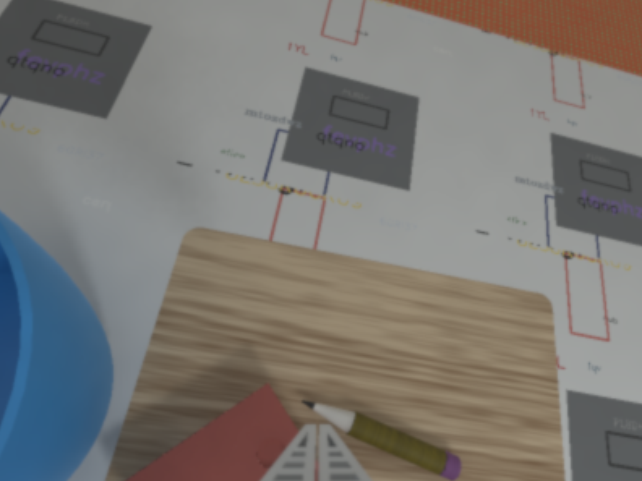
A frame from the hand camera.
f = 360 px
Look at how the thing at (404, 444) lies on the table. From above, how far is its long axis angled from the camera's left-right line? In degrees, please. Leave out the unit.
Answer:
24
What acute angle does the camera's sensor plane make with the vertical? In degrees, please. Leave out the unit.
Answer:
64
